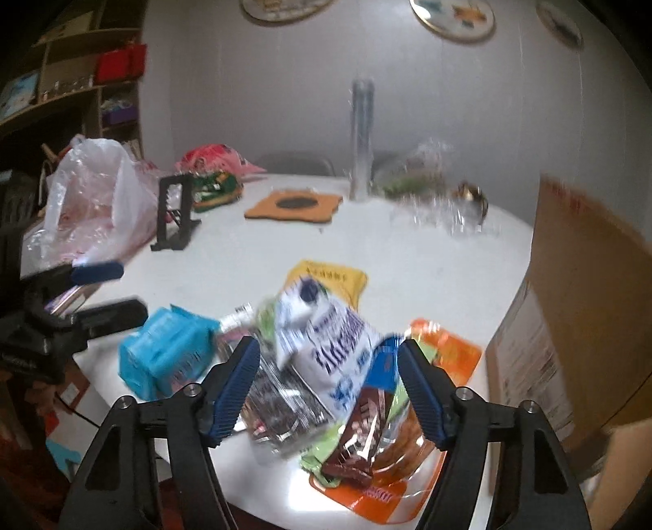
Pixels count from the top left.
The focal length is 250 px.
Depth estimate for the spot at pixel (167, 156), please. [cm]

130.0 centimetres.

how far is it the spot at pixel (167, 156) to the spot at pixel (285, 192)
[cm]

132.4 centimetres.

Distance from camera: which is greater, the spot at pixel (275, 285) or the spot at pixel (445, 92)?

The spot at pixel (445, 92).

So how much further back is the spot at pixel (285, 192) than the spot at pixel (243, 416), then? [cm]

46.8 centimetres.

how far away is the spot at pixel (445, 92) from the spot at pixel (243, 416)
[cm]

128.3 centimetres.

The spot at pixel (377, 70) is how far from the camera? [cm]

83.5 centimetres.

